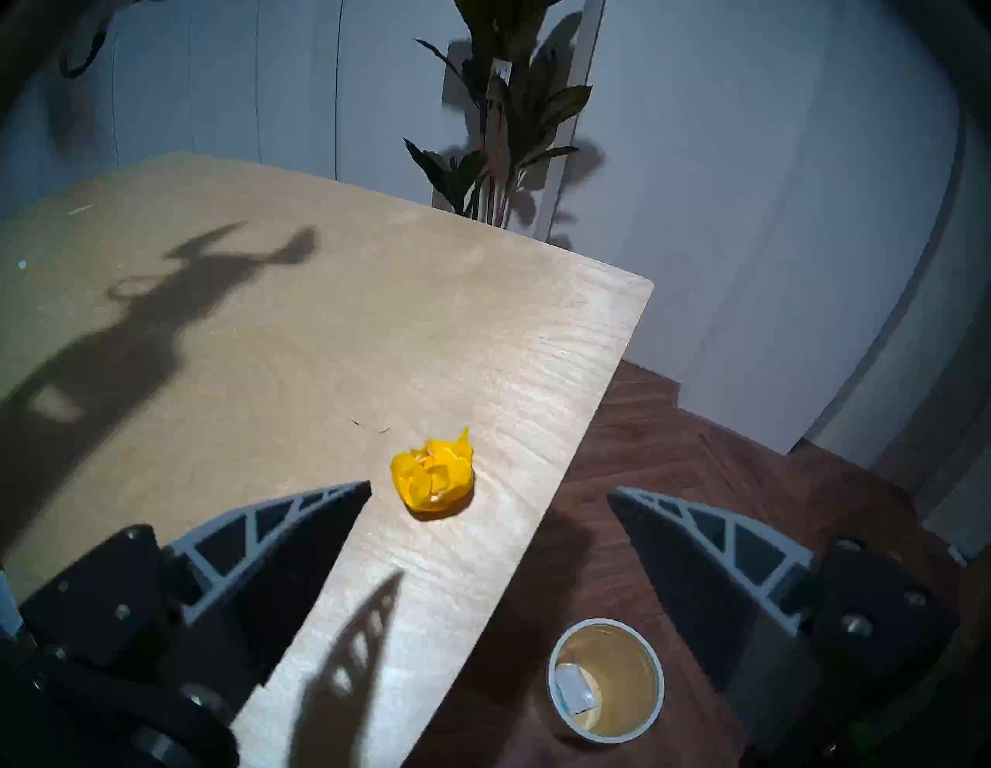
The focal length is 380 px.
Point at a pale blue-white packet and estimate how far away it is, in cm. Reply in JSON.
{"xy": [575, 694], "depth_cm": 67.9}
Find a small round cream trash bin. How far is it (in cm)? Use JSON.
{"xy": [628, 659], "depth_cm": 62.9}
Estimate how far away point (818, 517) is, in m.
1.159
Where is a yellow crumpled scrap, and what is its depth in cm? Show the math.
Position in the image: (434, 477)
Opposite edges: (396, 491), (472, 466)
Apparent size = sqrt((472 - 396)^2 + (491 - 466)^2) = 80 px
True size: about 3.7 cm
Depth = focal length * true size / apparent size = 380 * 3.7 / 80 = 17.6 cm
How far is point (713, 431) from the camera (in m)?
1.443
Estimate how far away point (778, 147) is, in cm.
106.9
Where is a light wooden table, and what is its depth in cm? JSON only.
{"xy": [321, 349], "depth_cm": 26.4}
